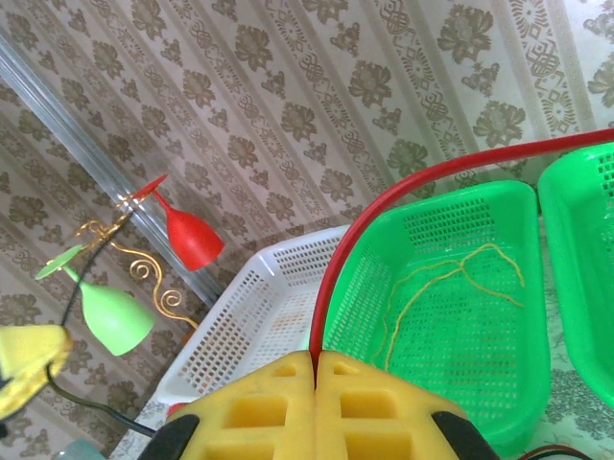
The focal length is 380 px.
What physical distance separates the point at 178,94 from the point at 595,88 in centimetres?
64.7

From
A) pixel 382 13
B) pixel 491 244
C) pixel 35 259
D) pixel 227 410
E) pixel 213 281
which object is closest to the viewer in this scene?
pixel 227 410

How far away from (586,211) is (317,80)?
0.42 metres

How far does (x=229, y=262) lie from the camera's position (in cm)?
94.4

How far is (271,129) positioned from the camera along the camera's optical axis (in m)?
0.67

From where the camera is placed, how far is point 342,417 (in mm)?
64

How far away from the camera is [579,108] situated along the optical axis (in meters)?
0.48

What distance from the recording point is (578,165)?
0.47 meters

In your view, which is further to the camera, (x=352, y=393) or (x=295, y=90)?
(x=295, y=90)

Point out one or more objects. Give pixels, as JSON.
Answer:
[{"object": "red cable", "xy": [384, 206]}]

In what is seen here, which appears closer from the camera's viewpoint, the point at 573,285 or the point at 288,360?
the point at 288,360

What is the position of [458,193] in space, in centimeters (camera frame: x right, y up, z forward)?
(22.1, 5.5, 55.6)

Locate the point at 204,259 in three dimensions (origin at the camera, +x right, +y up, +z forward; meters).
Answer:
(-0.191, -0.054, 0.681)

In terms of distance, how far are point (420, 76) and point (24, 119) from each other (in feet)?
2.60

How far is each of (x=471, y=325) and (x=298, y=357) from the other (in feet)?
1.47

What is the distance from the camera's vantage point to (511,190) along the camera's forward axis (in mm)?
499

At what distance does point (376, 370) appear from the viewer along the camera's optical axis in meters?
0.08

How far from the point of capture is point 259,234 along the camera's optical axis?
2.773 ft
